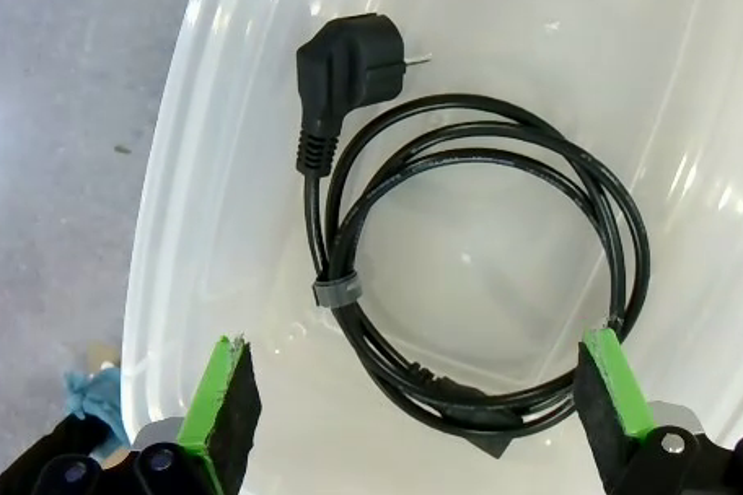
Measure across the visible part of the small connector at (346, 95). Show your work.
True size ≈ 3.9 cm
Edge pixels: (300, 95), (398, 95)
Apparent size = 398 − 300 = 98 px
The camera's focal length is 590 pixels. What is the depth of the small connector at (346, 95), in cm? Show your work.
Distance = focal length × true size / apparent size = 590 × 3.9 / 98 = 23.5 cm
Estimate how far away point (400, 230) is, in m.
0.278
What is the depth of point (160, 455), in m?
0.092
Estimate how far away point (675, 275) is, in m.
0.244
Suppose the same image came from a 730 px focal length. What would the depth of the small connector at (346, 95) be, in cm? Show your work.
Distance = focal length × true size / apparent size = 730 × 3.9 / 98 = 29.1 cm
